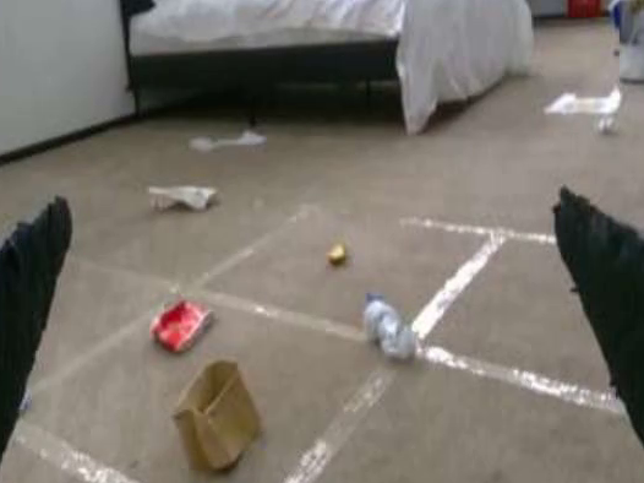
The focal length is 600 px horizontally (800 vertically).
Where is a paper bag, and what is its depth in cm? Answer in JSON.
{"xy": [216, 414], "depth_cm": 94.6}
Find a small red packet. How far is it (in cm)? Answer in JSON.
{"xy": [183, 323], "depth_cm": 130.7}
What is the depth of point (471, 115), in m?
2.86
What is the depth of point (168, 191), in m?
2.14
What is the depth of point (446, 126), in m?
2.73
